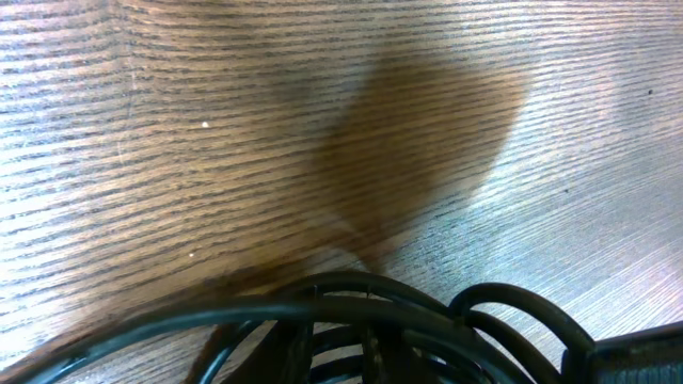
Based on this photo, what's the distance between the point at (438, 101) and the point at (84, 180)? Use cm. Reply in plain English.
The point at (438, 101) and the point at (84, 180) are 9.8 cm apart.
How far is the point at (636, 204) from me, looking through this camera? Use cm. Reply in plain English.
The point at (636, 204) is at a depth of 20.3 cm.
What's the camera-distance offset of the point at (438, 101) beyond the point at (149, 224)? Use cm. Reply in plain English.
In this image, the point at (438, 101) is behind the point at (149, 224) by roughly 3.2 cm.
Estimate the distance between the camera and the point at (147, 162). Use cm. Reply in plain English.
The distance from the camera to the point at (147, 162) is 7.7 cm.
